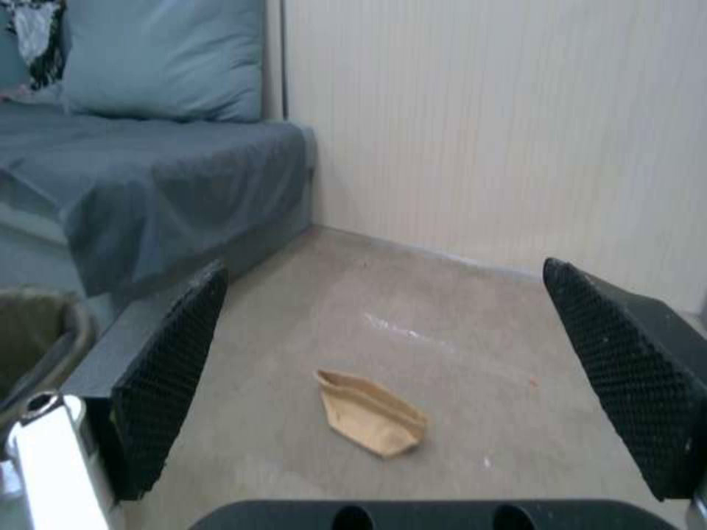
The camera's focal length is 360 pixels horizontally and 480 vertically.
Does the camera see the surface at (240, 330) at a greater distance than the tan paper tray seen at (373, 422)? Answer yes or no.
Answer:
yes
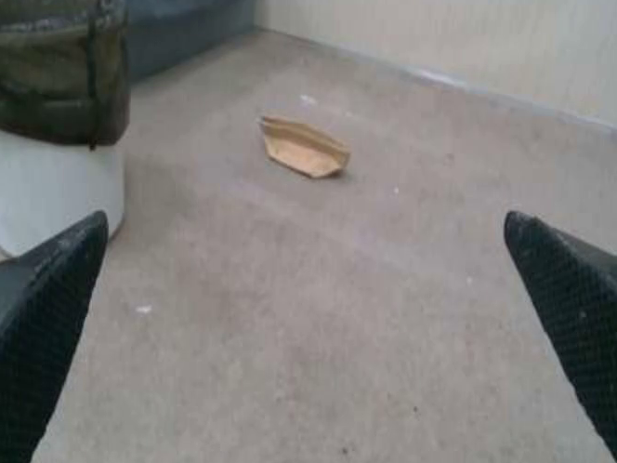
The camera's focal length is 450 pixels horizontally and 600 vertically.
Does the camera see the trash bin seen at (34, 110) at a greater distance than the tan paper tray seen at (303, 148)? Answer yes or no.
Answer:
no
